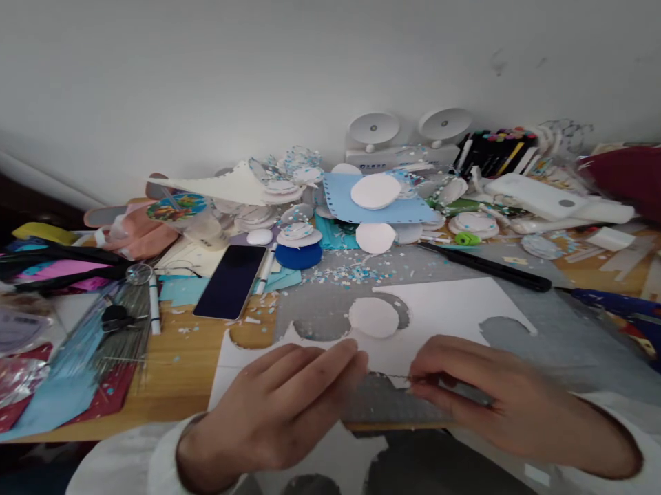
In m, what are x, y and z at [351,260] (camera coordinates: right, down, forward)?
(0.036, 0.030, 0.387)

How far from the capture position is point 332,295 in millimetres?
339

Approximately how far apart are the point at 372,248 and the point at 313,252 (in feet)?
0.346

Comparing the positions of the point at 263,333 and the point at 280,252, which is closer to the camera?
the point at 263,333

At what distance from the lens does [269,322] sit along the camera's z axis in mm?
315

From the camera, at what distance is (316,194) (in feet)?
1.426

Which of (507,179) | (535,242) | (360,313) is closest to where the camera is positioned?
(360,313)

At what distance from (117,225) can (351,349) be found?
0.551m

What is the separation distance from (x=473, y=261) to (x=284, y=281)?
31.2 centimetres

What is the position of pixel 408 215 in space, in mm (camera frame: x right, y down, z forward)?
(133, -72, 378)

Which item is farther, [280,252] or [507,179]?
[507,179]

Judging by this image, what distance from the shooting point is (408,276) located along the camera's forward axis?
0.358m

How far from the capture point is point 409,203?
1.300 ft

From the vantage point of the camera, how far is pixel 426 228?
419 millimetres

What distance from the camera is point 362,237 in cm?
38.1

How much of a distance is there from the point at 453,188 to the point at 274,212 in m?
0.343

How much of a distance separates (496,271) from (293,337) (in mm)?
332

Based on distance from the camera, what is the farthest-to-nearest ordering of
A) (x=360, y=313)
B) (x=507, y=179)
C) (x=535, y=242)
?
(x=507, y=179) → (x=535, y=242) → (x=360, y=313)

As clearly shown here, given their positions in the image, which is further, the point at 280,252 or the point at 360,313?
the point at 280,252

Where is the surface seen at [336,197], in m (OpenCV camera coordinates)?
(0.009, -0.119, 0.389)

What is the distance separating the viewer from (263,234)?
415 millimetres

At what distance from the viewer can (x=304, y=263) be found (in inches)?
14.99

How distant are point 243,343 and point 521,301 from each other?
1.304 feet
